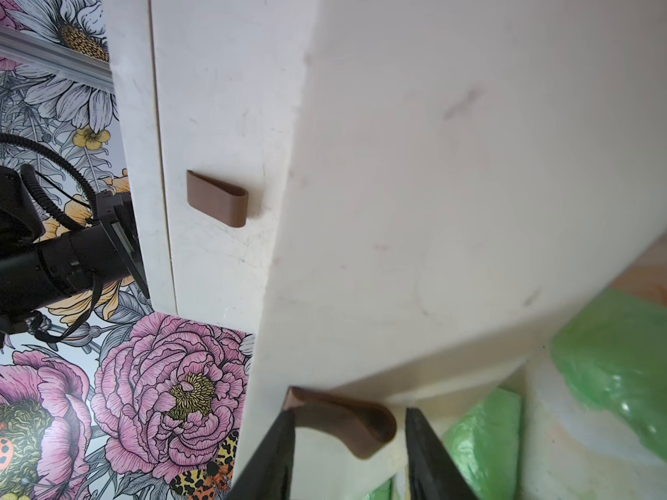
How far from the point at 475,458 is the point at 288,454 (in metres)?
0.118

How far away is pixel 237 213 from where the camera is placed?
182 millimetres

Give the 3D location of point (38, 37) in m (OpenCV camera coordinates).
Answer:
(-0.612, -0.413, 0.639)

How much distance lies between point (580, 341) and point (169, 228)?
0.240 meters

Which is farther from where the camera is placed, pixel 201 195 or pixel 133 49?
pixel 201 195

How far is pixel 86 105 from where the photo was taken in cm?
67.9

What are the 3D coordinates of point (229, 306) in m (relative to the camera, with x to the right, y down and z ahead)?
(-0.089, 0.046, 0.247)

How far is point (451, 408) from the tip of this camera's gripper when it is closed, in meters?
0.036

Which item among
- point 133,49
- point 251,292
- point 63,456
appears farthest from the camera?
point 63,456

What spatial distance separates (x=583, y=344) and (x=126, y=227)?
37.1 centimetres

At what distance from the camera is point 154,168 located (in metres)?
0.181

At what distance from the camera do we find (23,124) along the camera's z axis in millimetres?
650

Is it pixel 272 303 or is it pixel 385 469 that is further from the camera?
pixel 385 469

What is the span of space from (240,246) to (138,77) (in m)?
0.103

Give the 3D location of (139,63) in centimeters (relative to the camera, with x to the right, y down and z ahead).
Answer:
(-9.5, -8.6, 14.7)

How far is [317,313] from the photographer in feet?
0.245

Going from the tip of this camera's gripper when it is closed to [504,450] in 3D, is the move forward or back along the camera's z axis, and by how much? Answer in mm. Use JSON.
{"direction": "forward", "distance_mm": 47}

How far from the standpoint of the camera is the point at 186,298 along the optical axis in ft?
0.805

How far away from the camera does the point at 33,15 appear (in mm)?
589

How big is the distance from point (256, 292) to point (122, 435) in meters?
0.585

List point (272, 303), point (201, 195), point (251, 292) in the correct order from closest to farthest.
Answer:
point (272, 303)
point (201, 195)
point (251, 292)

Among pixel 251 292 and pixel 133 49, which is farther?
pixel 251 292

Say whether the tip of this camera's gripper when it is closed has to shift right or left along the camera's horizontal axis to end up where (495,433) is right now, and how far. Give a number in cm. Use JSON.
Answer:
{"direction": "right", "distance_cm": 8.1}

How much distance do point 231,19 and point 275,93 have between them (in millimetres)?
31

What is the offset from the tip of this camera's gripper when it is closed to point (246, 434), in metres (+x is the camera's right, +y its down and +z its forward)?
(-0.039, 0.012, 0.014)

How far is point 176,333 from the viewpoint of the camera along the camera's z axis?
2.060 ft

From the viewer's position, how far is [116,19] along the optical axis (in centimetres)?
13.6
